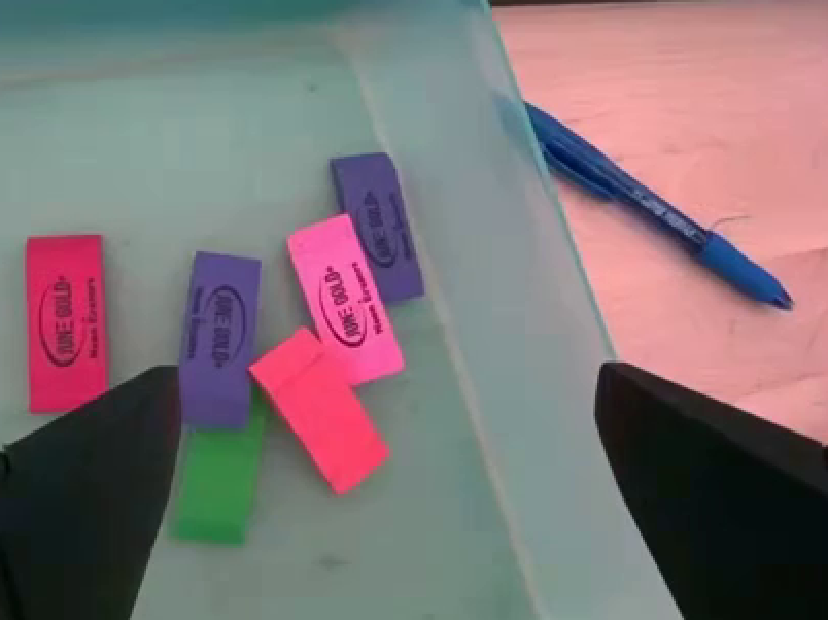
What planar move lines the claw up with the blue pen, no forward motion in centimetres?
Right: 7.7 centimetres, up: 1.5 centimetres
In the direction the gripper is pointing, how far off is the blue pen in centimetres?
14.2 centimetres
